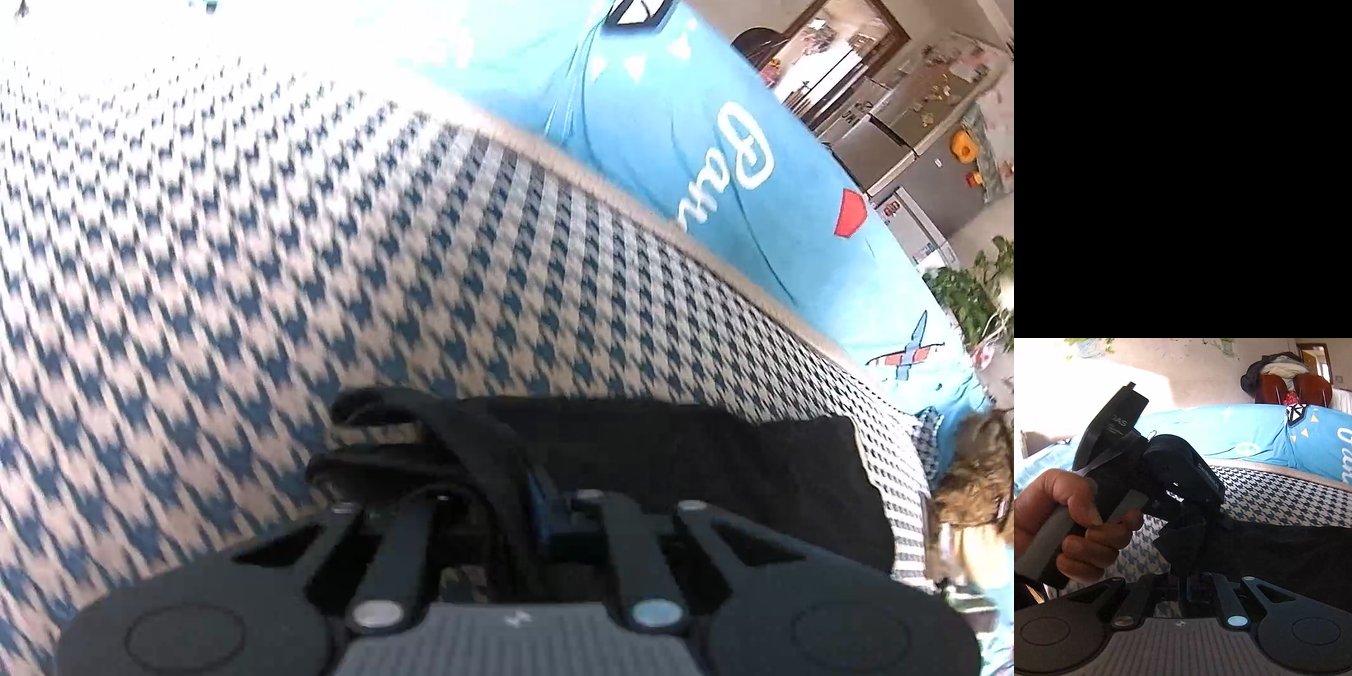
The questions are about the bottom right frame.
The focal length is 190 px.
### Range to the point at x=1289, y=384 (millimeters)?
1253 mm from the camera.

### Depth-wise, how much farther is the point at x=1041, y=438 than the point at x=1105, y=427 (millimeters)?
About 686 mm.

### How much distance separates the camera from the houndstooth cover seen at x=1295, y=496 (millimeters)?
Estimated at 332 mm.

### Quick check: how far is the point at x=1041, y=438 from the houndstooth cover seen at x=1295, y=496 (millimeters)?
Close to 1201 mm.

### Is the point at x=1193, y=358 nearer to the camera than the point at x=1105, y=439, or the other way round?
Going with the point at x=1105, y=439.

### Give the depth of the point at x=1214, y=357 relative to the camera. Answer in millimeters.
It's roughly 1231 mm from the lens.

